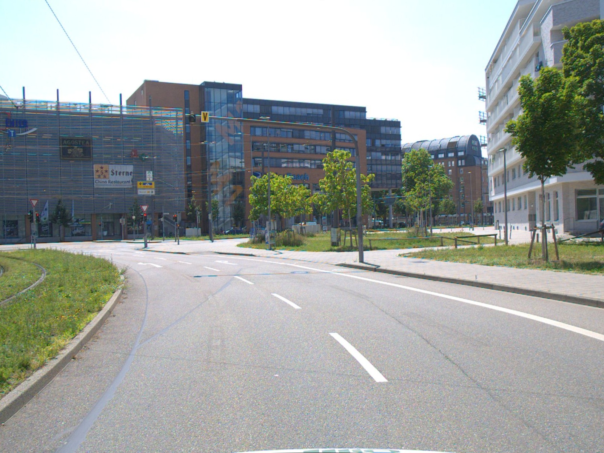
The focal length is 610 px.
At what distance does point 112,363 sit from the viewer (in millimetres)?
7260

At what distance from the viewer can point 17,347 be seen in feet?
24.4

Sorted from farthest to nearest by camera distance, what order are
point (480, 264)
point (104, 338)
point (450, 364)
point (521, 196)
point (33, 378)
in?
1. point (521, 196)
2. point (480, 264)
3. point (104, 338)
4. point (450, 364)
5. point (33, 378)

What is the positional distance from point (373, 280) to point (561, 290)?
21.6 feet

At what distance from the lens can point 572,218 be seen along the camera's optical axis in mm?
46068

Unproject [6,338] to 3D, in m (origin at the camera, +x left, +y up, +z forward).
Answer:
(3.82, -1.37, 8.01)

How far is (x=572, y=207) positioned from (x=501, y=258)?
26794mm

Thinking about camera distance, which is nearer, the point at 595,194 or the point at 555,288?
the point at 555,288

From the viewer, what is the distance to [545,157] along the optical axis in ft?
62.8

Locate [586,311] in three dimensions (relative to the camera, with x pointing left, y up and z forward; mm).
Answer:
(-5218, -1479, 11037)

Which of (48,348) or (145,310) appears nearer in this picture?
(48,348)

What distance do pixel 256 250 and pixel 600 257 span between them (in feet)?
87.5

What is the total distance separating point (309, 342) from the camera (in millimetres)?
8398

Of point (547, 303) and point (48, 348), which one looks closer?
point (48, 348)

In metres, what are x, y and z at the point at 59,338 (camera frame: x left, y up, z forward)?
(3.32, -1.46, 8.47)

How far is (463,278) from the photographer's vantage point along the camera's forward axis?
56.6 feet

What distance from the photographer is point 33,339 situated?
27.4 feet

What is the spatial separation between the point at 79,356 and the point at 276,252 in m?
32.2

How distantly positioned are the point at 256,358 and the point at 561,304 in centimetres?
719

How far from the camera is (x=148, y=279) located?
66.4 feet

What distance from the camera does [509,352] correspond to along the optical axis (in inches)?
295

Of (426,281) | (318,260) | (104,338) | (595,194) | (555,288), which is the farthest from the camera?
(595,194)

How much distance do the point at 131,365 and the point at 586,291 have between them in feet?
31.4
